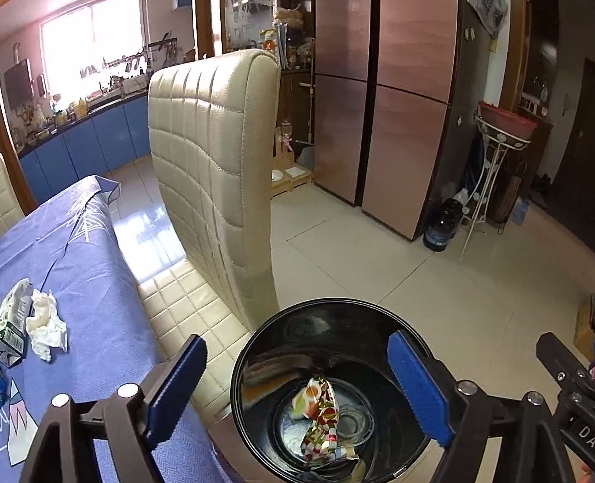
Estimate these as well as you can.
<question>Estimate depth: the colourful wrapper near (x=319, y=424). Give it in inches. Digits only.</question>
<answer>13.7</answer>
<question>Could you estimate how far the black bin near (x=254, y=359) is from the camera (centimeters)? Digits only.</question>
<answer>27.7</answer>
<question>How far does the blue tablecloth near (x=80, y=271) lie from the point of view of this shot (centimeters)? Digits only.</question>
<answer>25.7</answer>
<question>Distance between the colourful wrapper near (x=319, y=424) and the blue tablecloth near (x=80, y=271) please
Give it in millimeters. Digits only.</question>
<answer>415</answer>
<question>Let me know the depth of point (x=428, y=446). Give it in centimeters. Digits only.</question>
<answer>63.5</answer>
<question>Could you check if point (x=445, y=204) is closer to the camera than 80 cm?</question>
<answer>nope</answer>
